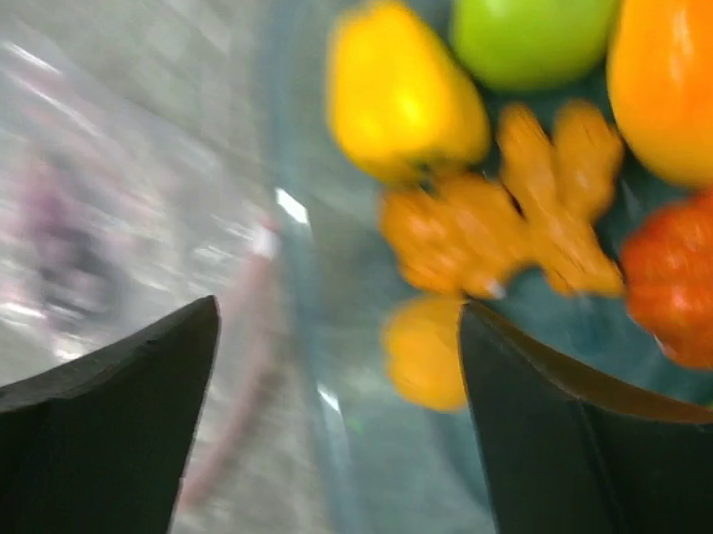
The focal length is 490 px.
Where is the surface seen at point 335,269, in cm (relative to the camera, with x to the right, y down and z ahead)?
(-1.4, 0.1, 32.6)

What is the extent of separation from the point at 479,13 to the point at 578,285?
0.435 feet

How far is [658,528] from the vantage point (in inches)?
2.31

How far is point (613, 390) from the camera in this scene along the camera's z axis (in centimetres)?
8.1

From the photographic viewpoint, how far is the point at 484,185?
0.259m

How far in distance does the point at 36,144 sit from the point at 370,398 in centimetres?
39.1

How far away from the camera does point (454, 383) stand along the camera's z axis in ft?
0.778

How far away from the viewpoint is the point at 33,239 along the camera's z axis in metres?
0.454

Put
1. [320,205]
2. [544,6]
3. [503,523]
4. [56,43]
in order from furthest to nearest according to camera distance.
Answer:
[56,43]
[320,205]
[544,6]
[503,523]

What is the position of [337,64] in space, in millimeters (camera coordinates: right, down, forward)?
(-11, -111, 265)

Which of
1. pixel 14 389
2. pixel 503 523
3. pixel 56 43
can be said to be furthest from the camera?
pixel 56 43

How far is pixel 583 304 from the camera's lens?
26.4 centimetres

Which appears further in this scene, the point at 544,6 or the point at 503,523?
the point at 544,6

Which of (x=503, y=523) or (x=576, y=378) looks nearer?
(x=576, y=378)

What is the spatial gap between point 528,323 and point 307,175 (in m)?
0.170

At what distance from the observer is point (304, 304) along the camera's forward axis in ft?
1.104

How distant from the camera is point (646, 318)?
21.0 centimetres

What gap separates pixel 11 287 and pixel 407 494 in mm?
417

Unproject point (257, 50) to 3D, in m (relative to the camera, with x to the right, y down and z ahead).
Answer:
(-0.072, -0.157, 0.349)

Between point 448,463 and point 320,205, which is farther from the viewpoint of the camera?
point 320,205

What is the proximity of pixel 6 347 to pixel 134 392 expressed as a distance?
48.3 cm

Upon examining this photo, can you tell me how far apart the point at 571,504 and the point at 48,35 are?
0.548 metres

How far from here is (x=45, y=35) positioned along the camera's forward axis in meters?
0.444
